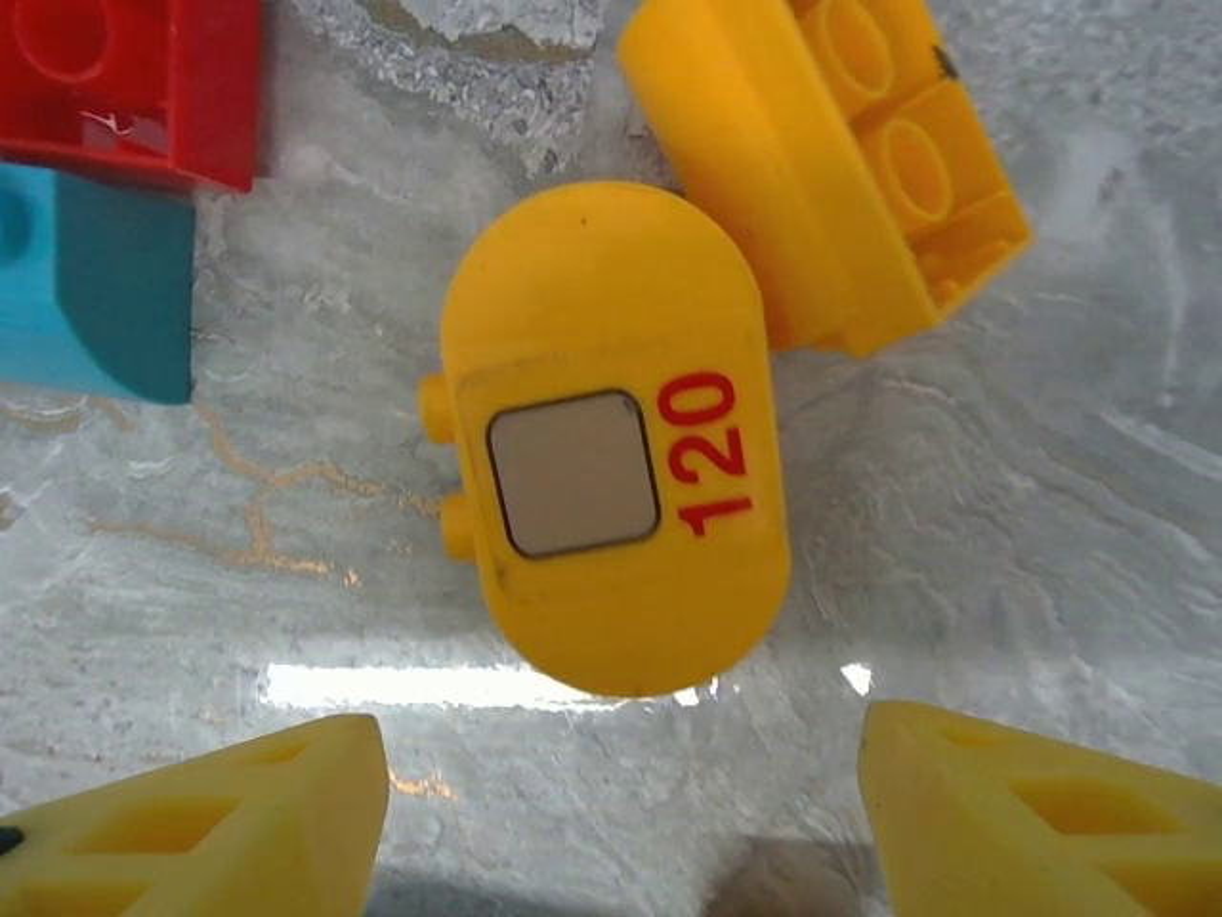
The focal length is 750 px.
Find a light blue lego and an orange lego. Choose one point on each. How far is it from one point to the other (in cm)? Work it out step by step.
Light blue lego: pixel (96, 256), depth ≈ 9.7 cm
Orange lego: pixel (816, 125), depth ≈ 8.0 cm
Offset across the image ≈ 9.0 cm
Depth offset = 9.7 - 8.0 = 1.7 cm
Distance = √(offset across the image² + depth offset²) = √(9.0² + 1.7²) = 9.2 cm
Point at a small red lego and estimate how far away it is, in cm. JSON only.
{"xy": [134, 90], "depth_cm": 9.2}
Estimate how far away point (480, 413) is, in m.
0.089
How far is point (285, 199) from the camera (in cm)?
11.6
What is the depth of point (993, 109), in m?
0.110
